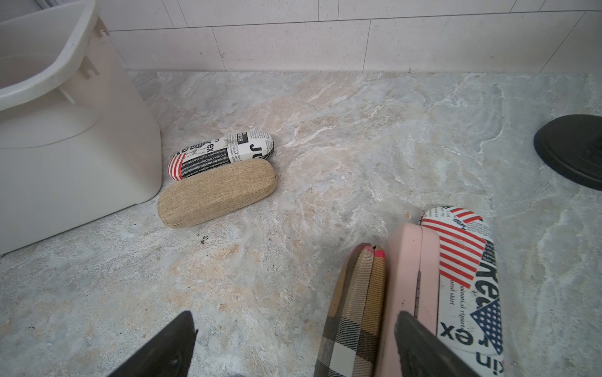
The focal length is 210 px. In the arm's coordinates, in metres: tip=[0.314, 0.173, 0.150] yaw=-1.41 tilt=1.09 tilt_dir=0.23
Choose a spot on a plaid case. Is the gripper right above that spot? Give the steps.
Plaid case: pixel (355, 310)
Where the gripper would land: (311, 343)
Offset right in the picture ≈ 0.039 m
Offset up in the picture ≈ 0.017 m
Picture right, in the arm's axes = (cos(yaw), sin(yaw)) = (cos(-1.41), sin(-1.41)) = (0.160, -0.987)
Picture up, in the arm's axes = (-sin(yaw), cos(yaw)) = (0.987, 0.160)
Move = offset right * picture right + offset up * picture up = 0.039 * (0.160, -0.987) + 0.017 * (0.987, 0.160) = (0.023, -0.036) m
New position = tip + move = (0.314, 0.173) + (0.023, -0.036) = (0.337, 0.137) m
Distance to move = sqrt(0.023^2 + (-0.036)^2) = 0.043 m
Lined up (within 0.02 m)? 0.043 >= 0.02, so no
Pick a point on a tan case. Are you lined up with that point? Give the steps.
Tan case: pixel (217, 192)
Where the gripper would land: (311, 343)
Offset right in the picture ≈ -0.111 m
Offset up in the picture ≈ 0.152 m
Picture right, in the arm's axes = (cos(yaw), sin(yaw)) = (cos(-1.41), sin(-1.41)) = (0.160, -0.987)
Picture up, in the arm's axes = (-sin(yaw), cos(yaw)) = (0.987, 0.160)
Move = offset right * picture right + offset up * picture up = -0.111 * (0.160, -0.987) + 0.152 * (0.987, 0.160) = (0.132, 0.134) m
New position = tip + move = (0.314, 0.173) + (0.132, 0.134) = (0.446, 0.307) m
Distance to move = sqrt(0.132^2 + 0.134^2) = 0.188 m
Lined up (within 0.02 m)? 0.188 >= 0.02, so no
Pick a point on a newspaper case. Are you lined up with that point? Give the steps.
Newspaper case: pixel (221, 154)
Where the gripper would land: (311, 343)
Offset right in the picture ≈ -0.118 m
Offset up in the picture ≈ 0.216 m
Picture right, in the arm's axes = (cos(yaw), sin(yaw)) = (cos(-1.41), sin(-1.41)) = (0.160, -0.987)
Picture up, in the arm's axes = (-sin(yaw), cos(yaw)) = (0.987, 0.160)
Move = offset right * picture right + offset up * picture up = -0.118 * (0.160, -0.987) + 0.216 * (0.987, 0.160) = (0.194, 0.151) m
New position = tip + move = (0.314, 0.173) + (0.194, 0.151) = (0.508, 0.324) m
Distance to move = sqrt(0.194^2 + 0.151^2) = 0.246 m
Lined up (within 0.02 m)? 0.246 >= 0.02, so no
